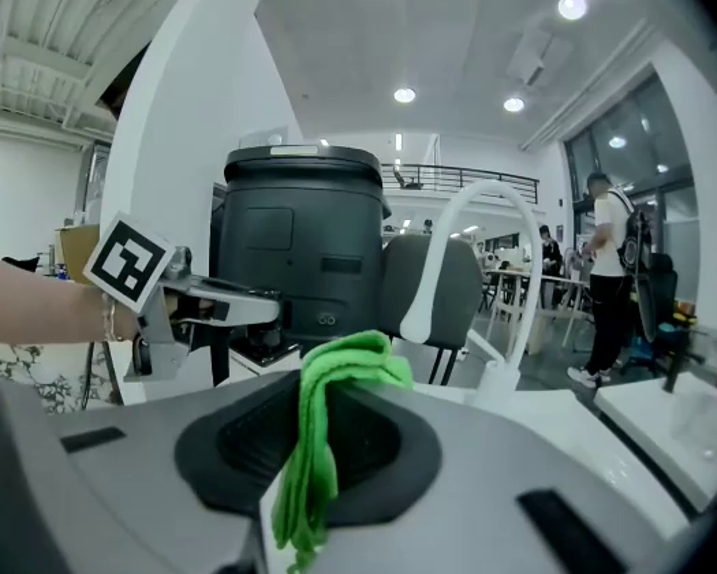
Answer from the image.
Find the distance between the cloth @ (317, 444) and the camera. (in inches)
3.7 in

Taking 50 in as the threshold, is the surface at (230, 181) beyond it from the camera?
no

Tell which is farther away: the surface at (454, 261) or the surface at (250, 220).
the surface at (454, 261)

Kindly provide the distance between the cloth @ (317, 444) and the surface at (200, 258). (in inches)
22.7 in

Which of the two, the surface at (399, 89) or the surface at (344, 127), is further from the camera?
the surface at (344, 127)

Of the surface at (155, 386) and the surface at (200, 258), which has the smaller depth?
the surface at (155, 386)

